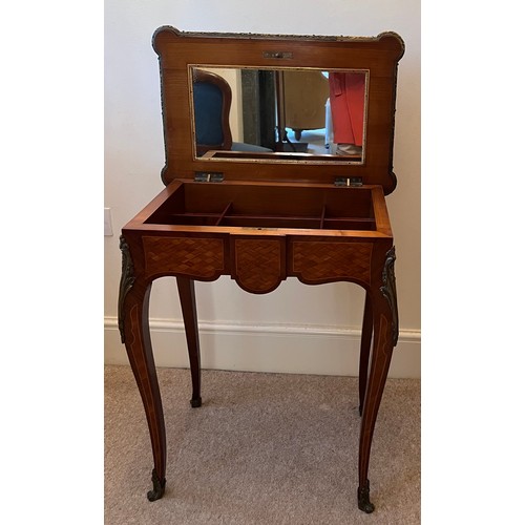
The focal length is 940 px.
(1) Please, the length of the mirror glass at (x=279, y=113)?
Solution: In real life, the mirror glass at (x=279, y=113) is about 0.40 m long.
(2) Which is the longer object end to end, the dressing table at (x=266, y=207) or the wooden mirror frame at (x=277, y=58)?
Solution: Measured along its longest side, the larger of the dressing table at (x=266, y=207) and the wooden mirror frame at (x=277, y=58) is the dressing table.
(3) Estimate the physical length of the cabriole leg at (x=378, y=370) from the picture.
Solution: At full length, the cabriole leg at (x=378, y=370) measures close to 0.55 m.
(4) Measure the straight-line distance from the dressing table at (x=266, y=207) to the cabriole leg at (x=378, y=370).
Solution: The cabriole leg at (x=378, y=370) lies at a distance from the dressing table at (x=266, y=207) of about 0.48 m.
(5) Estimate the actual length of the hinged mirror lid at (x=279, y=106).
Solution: The maximum extent of the hinged mirror lid at (x=279, y=106) is roughly 0.53 m.
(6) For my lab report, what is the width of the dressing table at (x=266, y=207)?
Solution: In reality, the dressing table at (x=266, y=207) is 0.52 m wide.
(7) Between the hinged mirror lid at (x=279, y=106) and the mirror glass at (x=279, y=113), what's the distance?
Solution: The Euclidean distance from the hinged mirror lid at (x=279, y=106) to the mirror glass at (x=279, y=113) measures 0.02 m.
